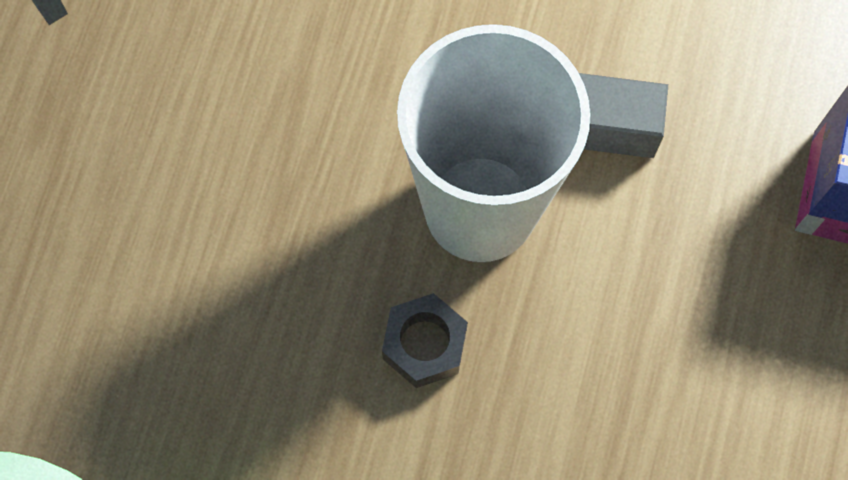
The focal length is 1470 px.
what depth is the cup at (490, 135) at
[a] 1191 millimeters
[b] 313 millimeters
[c] 611 millimeters
Answer: c
In this image, is the nut at (415, 315) over 810 millimeters away from the camera?
[a] No
[b] Yes
Answer: a
How far into the scene is the block at (625, 115), counting from the camera?
[a] 322 millimeters
[b] 2208 millimeters
[c] 612 millimeters
[d] 1162 millimeters
Answer: c
What is the depth value of the point at (623, 144)?
[a] 1072 millimeters
[b] 212 millimeters
[c] 625 millimeters
[d] 364 millimeters
Answer: c
